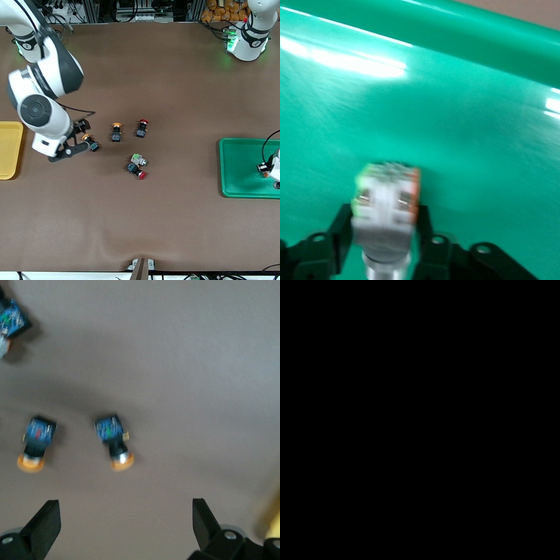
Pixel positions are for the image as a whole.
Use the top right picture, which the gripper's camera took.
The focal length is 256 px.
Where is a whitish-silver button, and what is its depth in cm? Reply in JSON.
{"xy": [385, 199], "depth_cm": 12.7}
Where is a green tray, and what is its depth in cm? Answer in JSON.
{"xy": [385, 91], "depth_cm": 14.8}
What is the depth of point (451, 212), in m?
0.16
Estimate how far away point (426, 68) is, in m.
0.14
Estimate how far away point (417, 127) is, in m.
0.15
